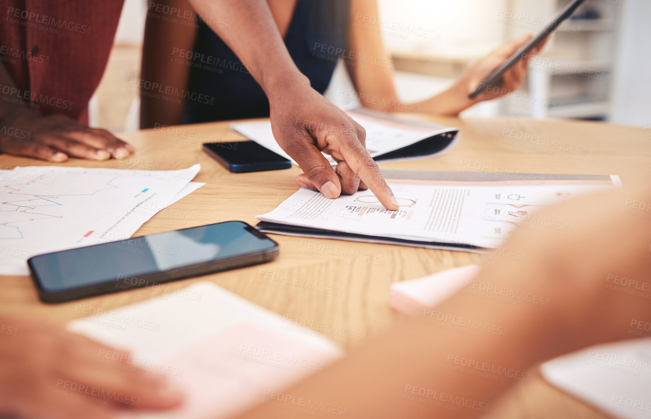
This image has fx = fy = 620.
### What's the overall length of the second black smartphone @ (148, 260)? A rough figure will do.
15 cm.

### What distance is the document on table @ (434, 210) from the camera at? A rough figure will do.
48 cm.

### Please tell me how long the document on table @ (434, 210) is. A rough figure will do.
28 cm.

